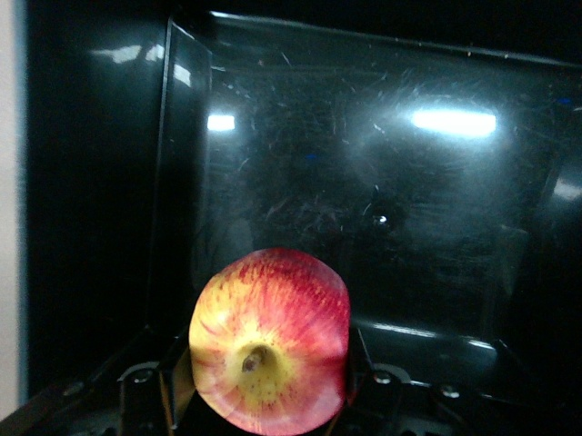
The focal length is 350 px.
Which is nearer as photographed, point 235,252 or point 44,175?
point 44,175

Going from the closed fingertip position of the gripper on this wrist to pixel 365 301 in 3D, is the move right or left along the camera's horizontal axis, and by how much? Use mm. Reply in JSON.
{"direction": "right", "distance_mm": 58}

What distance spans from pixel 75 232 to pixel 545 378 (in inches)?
11.86

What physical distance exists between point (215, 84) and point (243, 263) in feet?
0.430

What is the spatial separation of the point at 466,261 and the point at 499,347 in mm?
66

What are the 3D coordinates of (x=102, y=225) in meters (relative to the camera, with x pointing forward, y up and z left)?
(0.186, -0.002, 0.102)

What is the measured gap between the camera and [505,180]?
21.4 cm

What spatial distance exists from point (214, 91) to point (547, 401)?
304 millimetres

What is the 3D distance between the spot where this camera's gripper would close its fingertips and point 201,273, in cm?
9.9

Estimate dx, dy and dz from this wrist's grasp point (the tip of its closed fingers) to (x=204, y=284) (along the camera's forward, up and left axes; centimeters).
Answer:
(8.1, 1.8, 5.2)

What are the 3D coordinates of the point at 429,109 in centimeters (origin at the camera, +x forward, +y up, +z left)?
(21.0, 6.7, -8.1)

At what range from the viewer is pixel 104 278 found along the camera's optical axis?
0.646ft

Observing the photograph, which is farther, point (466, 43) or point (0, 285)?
point (466, 43)

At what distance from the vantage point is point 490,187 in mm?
216

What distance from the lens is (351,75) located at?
210 mm

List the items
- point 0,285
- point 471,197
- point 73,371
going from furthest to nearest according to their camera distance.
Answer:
point 471,197, point 73,371, point 0,285

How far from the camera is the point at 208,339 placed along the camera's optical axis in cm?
12.6

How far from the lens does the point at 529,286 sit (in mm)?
226

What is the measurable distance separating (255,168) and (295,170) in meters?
0.026

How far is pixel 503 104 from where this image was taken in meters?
0.206

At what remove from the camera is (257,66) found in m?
0.213

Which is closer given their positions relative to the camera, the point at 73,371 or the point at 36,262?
the point at 36,262

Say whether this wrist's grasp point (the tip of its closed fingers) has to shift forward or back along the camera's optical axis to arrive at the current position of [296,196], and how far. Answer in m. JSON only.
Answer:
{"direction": "forward", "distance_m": 0.064}

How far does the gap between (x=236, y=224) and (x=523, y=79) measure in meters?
0.194

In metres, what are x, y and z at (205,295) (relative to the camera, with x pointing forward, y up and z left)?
(0.135, -0.028, 0.034)

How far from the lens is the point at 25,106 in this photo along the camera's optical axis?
129 mm

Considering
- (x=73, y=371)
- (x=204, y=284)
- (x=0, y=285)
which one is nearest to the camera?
(x=0, y=285)
